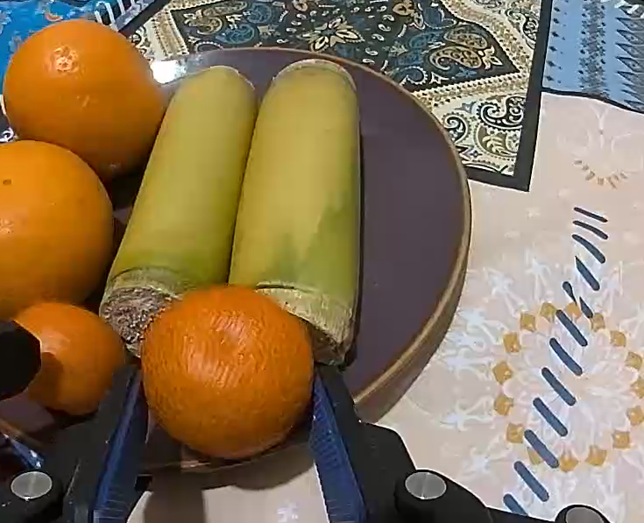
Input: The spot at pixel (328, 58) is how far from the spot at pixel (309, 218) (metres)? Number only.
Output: 0.116
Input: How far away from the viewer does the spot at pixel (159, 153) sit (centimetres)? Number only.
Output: 17.3
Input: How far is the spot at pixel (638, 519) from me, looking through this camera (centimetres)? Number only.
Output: 12.5
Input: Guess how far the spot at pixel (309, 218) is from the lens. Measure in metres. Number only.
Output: 0.145
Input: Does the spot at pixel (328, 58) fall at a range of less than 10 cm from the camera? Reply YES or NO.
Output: NO
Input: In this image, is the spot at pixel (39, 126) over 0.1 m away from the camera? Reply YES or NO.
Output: YES
